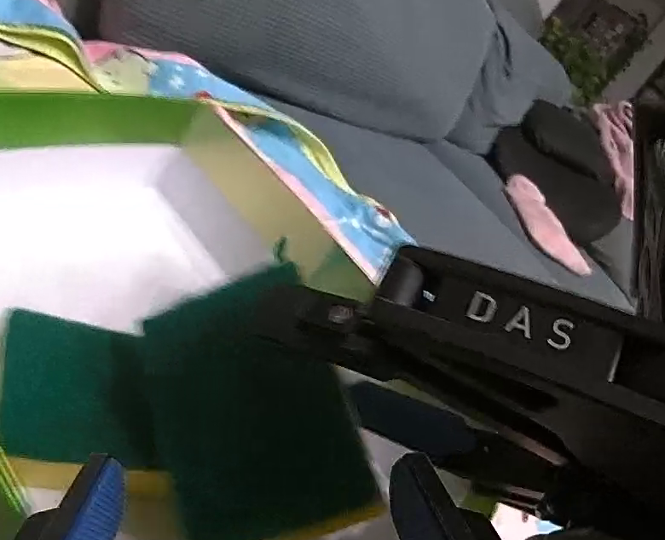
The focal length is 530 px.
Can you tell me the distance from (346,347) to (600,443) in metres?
0.067

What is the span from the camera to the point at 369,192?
0.594 metres

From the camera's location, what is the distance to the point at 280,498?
0.466 ft

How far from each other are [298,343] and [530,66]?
1.234m

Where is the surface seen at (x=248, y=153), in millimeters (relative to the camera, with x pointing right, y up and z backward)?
(-47, 68, -297)

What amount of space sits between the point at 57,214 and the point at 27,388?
0.452ft

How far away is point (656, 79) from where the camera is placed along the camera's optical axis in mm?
3514

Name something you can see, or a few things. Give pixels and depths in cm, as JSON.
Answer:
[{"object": "green box", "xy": [28, 119], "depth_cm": 22.0}, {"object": "sponge", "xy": [258, 417], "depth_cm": 15.6}]

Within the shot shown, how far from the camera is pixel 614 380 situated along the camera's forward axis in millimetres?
86

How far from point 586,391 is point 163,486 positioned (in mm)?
154

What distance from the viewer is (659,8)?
10.642ft

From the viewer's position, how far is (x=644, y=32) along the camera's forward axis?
3.299 m

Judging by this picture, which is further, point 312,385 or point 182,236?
point 182,236

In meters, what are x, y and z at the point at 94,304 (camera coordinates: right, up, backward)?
(-0.118, -0.016, -0.243)

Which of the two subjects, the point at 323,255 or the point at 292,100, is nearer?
the point at 323,255

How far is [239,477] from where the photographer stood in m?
0.147

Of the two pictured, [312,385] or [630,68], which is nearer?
[312,385]

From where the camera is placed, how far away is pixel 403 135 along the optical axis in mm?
872
